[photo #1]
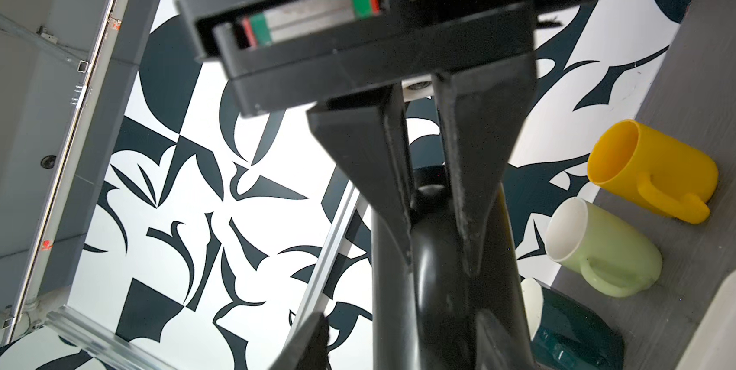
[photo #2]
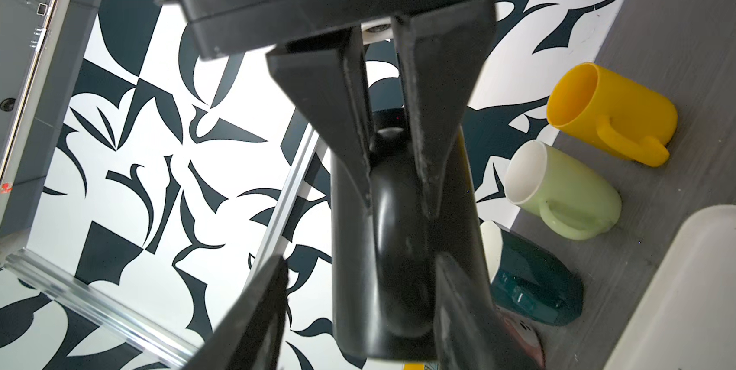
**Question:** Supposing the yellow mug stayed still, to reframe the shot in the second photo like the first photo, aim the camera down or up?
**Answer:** up

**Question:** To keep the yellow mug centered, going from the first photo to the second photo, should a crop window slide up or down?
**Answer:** up

